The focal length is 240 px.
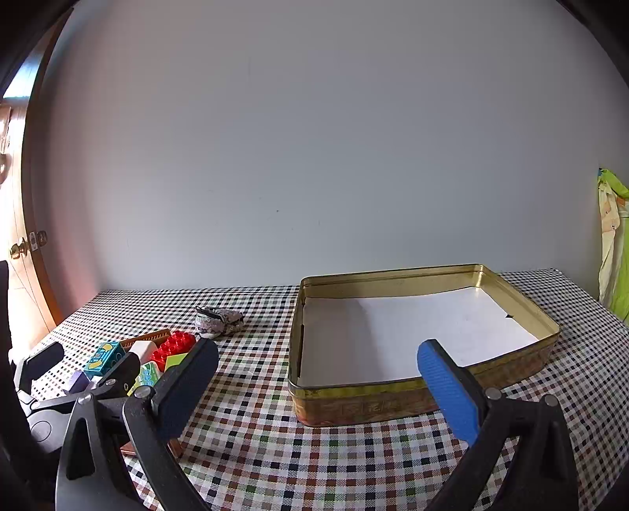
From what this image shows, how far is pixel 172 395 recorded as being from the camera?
60 mm

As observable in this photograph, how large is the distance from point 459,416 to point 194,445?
19.6 centimetres

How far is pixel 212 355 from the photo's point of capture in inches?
3.71

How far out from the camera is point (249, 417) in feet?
0.577

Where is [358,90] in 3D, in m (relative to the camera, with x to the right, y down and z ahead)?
(0.064, -0.278, 0.293)

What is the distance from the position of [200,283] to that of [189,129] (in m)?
0.294

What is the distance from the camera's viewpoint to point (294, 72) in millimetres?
286

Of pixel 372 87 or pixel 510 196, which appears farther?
pixel 510 196

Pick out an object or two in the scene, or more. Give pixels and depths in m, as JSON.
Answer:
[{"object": "table", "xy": [256, 425], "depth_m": 0.169}, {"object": "tin", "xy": [393, 397], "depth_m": 0.149}]

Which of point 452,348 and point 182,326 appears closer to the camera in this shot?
point 452,348

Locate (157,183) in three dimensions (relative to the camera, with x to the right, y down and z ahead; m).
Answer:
(-0.306, -0.166, 0.366)

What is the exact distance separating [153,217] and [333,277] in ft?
1.221

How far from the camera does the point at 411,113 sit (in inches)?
11.81

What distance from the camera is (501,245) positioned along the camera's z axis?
365 mm

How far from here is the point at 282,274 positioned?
415mm

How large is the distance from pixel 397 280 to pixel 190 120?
1.428 ft

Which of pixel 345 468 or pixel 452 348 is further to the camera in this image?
pixel 452 348

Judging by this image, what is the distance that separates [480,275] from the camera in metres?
0.308
